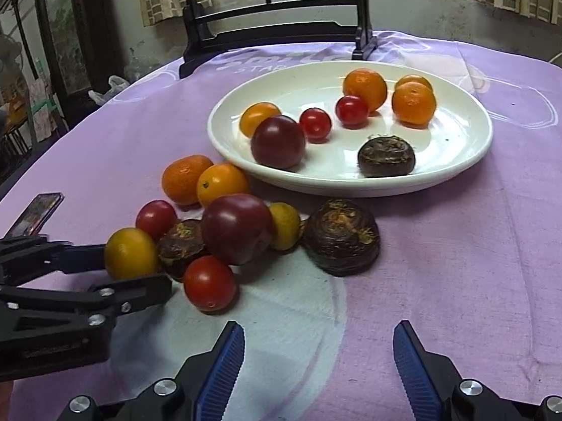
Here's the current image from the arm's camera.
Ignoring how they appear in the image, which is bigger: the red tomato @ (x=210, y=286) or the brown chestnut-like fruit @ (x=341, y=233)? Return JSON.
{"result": "brown chestnut-like fruit"}
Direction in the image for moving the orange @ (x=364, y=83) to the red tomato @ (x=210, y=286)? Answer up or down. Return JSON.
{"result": "down"}
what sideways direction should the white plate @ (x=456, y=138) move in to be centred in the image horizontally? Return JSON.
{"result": "left"}
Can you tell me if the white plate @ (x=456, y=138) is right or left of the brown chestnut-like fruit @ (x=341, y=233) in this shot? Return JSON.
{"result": "right"}
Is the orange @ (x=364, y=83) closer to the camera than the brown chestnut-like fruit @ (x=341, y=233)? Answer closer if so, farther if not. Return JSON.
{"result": "farther"}
